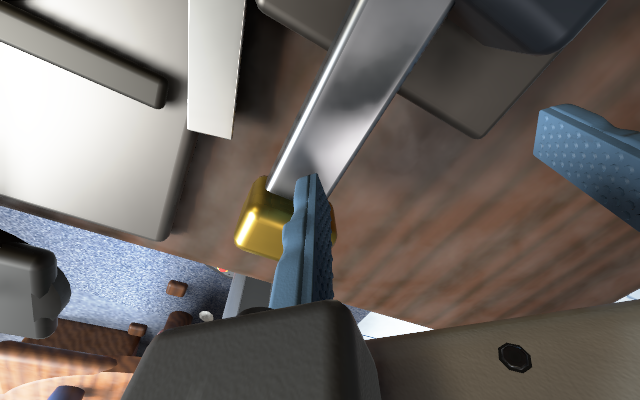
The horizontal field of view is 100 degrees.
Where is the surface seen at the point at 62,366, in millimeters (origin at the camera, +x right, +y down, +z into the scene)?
(-856, 553, 894)

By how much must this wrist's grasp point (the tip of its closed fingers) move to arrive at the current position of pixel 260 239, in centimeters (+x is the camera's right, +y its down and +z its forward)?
(-3.4, 2.6, 0.5)

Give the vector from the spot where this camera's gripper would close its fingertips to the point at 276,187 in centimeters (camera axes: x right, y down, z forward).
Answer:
(-2.6, -0.1, 0.8)

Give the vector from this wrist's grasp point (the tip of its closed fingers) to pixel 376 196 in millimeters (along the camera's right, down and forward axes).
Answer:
(46, 2, 96)

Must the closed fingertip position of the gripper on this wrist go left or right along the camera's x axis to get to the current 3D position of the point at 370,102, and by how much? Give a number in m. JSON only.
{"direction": "right", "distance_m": 0.020}

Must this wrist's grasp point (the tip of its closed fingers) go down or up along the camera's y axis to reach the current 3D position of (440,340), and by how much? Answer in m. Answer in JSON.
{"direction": "down", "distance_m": 0.030}

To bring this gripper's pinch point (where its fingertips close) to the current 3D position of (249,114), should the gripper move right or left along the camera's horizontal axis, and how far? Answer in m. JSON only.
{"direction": "left", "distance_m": 0.052}

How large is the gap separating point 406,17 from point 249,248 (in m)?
0.127

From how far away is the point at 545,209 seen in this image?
25.0 cm

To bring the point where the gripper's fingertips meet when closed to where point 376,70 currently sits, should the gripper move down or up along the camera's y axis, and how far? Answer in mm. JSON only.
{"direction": "up", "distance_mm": 49}

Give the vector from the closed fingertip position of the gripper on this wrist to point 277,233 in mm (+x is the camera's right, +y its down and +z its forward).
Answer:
(-25, 23, 3)

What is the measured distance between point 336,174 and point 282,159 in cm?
2.9

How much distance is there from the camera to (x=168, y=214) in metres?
0.217

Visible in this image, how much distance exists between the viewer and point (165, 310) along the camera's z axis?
1598mm

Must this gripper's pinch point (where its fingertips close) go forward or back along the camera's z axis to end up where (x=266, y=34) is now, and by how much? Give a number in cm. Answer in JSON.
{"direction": "forward", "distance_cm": 2.4}

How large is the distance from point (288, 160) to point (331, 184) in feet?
0.088

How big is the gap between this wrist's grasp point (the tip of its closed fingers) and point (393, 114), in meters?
0.093

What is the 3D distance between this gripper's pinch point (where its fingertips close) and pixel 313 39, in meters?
0.079

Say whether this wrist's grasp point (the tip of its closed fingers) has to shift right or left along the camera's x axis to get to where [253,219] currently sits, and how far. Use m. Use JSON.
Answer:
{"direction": "left", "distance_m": 0.036}

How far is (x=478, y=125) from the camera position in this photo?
6.70 inches
